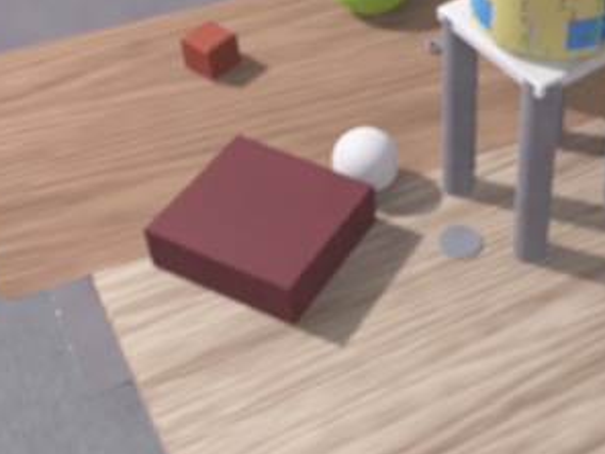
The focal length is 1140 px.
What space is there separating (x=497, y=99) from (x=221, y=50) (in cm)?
18.8

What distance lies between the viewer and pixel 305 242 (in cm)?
63.9

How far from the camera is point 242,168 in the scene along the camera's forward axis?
0.683 metres

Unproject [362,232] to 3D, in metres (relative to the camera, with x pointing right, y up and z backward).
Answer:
(0.035, -0.003, -0.674)

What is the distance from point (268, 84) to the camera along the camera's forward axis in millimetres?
783

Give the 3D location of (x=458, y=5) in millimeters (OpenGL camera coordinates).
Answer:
(83, 119, -605)

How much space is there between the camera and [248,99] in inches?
30.47

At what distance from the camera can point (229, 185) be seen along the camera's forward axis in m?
0.675

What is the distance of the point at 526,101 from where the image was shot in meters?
0.569

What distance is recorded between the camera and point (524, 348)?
61.4 centimetres

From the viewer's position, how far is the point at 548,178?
23.85 inches

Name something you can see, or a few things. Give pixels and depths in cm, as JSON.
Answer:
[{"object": "coin", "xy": [458, 242], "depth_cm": 66.8}, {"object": "box", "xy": [262, 228], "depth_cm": 64.9}, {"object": "block", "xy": [211, 50], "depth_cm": 77.1}, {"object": "ball", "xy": [366, 156], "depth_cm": 67.5}]
